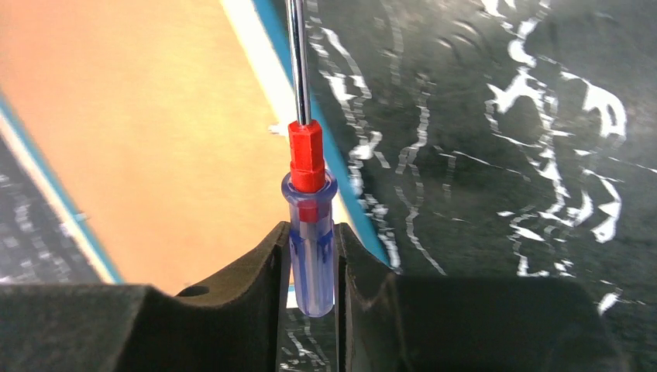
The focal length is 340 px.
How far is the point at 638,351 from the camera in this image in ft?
0.596

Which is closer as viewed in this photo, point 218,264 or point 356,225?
point 356,225

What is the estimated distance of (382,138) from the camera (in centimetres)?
19.6

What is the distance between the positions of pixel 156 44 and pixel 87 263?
34.3 cm

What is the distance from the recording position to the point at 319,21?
0.604 ft

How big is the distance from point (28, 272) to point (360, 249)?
0.663m

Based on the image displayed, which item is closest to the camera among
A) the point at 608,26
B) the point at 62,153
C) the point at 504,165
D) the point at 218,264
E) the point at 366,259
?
the point at 366,259

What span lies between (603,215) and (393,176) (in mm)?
106

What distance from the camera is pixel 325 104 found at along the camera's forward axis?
20.3cm

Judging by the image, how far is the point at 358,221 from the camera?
214mm

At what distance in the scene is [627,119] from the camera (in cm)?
14.5

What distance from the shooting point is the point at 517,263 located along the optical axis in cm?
19.2

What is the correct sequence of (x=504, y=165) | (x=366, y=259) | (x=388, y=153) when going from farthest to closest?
(x=388, y=153) → (x=504, y=165) → (x=366, y=259)

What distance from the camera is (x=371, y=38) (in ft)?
0.579

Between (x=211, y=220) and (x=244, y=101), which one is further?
(x=211, y=220)

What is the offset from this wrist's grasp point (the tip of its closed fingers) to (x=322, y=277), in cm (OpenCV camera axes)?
(0.5, 2.1, -0.1)

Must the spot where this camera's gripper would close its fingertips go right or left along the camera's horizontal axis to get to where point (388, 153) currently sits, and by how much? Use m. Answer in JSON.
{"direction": "right", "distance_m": 0.043}

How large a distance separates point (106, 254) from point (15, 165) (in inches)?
6.66

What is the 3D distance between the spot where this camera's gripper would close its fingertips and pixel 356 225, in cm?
6.6

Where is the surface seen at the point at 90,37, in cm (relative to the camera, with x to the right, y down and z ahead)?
(-17.9, -11.4, 24.9)

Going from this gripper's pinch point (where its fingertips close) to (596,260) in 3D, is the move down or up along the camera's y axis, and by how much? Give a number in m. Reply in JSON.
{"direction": "down", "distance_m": 0.019}

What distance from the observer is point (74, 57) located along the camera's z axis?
26.5cm

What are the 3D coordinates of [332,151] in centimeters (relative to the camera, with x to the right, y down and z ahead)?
(0.2, -2.4, 21.0)

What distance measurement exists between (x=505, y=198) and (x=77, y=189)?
1.294 feet

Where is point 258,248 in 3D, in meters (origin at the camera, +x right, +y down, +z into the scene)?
(-0.024, 0.020, 0.112)

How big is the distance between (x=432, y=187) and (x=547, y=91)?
0.073 metres

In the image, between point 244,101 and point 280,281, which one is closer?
point 280,281
